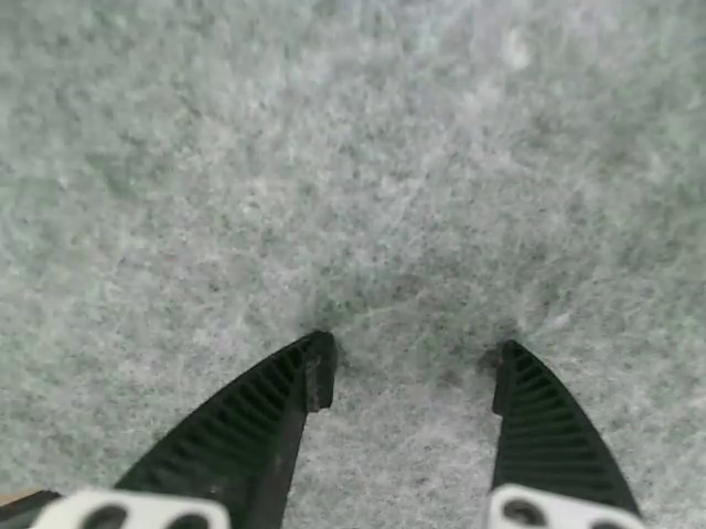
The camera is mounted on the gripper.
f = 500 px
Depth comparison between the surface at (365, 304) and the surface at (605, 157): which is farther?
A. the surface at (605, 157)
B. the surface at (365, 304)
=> B
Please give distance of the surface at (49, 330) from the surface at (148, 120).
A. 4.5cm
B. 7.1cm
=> B
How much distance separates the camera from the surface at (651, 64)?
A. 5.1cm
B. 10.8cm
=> B
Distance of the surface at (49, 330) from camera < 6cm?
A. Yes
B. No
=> B
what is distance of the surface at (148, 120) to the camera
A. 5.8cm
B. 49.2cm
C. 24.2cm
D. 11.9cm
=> D
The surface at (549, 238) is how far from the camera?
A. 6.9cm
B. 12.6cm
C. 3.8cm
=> B
